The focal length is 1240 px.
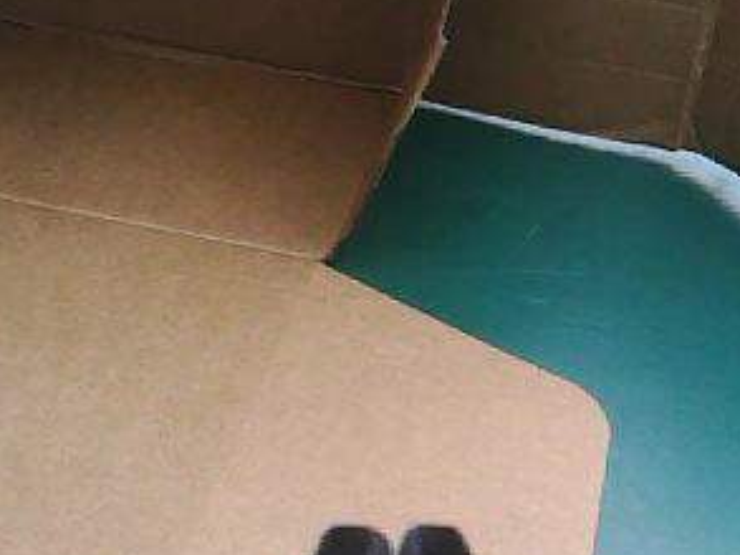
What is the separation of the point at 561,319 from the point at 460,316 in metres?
0.031

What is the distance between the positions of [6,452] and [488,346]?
0.138 m

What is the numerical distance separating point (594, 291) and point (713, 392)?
49mm

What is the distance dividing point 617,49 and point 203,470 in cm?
19.7

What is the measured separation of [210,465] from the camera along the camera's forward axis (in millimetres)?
328

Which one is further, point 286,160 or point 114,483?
point 286,160

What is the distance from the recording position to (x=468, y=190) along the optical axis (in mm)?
417

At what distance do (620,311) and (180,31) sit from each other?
7.46 inches

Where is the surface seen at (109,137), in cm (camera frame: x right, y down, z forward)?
(-8.8, -4.8, 42.4)

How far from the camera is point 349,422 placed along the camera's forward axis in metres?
0.342

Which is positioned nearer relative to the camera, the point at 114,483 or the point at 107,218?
the point at 114,483

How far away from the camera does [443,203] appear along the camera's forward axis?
412 mm

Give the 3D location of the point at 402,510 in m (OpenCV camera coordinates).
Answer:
(0.008, 0.060, 0.322)

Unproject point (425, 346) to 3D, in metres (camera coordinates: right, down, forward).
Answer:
(0.016, 0.020, 0.365)

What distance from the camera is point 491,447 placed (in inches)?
13.33

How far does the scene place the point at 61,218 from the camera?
0.394m

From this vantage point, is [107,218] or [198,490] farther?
[107,218]

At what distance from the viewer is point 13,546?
1.007ft

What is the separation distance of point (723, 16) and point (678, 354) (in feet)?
0.358

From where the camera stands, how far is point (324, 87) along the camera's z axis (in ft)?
1.486

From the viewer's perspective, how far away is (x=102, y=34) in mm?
462
